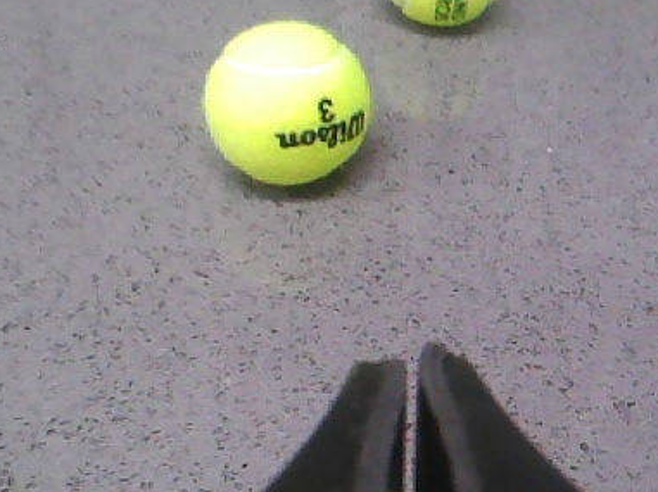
- the Wilson ball near [289, 102] distance from viewpoint: 0.330 m
- viewer distance to the surface at [648, 353]: 0.303 m
- dist the surface at [7, 94] to the Wilson ball near [289, 102]: 0.171 m
- farther from lens, the surface at [593, 9] or the surface at [565, 466]: The surface at [593, 9]
- the surface at [472, 2] vs the surface at [232, 294] closest: The surface at [232, 294]
- Euclidean distance the surface at [648, 353] to the surface at [565, 466]: 0.061 m
